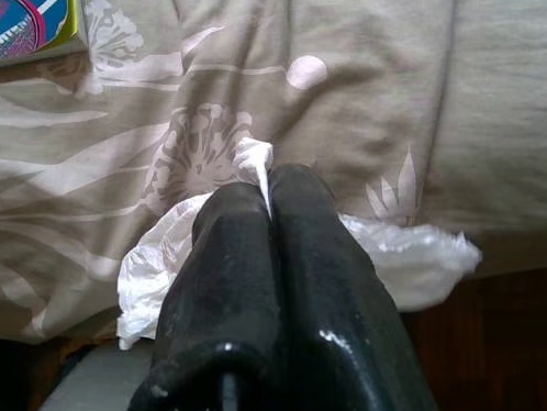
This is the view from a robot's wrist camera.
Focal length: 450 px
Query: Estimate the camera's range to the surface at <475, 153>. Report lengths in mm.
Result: 251 millimetres
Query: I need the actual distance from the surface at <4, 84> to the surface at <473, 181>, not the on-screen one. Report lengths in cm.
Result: 26.0 centimetres
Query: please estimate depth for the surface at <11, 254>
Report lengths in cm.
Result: 24.0 centimetres
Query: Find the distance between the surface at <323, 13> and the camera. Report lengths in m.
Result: 0.232 metres
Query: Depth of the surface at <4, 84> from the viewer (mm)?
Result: 215 millimetres
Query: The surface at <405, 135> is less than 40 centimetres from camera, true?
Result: yes
